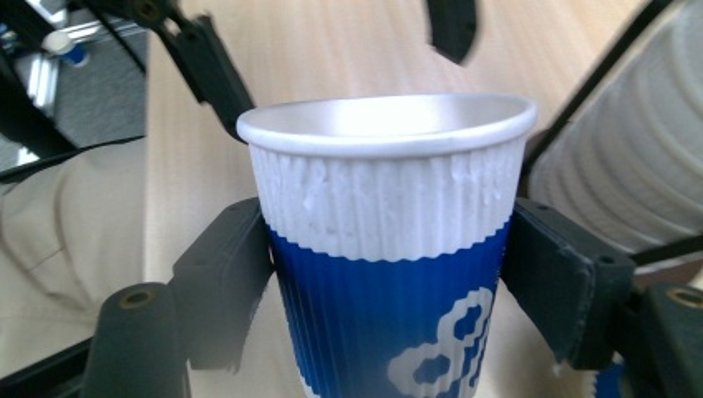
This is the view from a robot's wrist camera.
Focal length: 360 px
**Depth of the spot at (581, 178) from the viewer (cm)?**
About 15.6 cm.

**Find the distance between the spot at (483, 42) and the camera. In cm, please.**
About 26.0 cm.

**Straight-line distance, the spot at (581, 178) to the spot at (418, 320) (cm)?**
About 12.5 cm.

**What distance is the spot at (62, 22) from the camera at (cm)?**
About 122.1 cm.

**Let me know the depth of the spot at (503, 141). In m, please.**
About 0.061 m.

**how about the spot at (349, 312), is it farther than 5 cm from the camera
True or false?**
True.

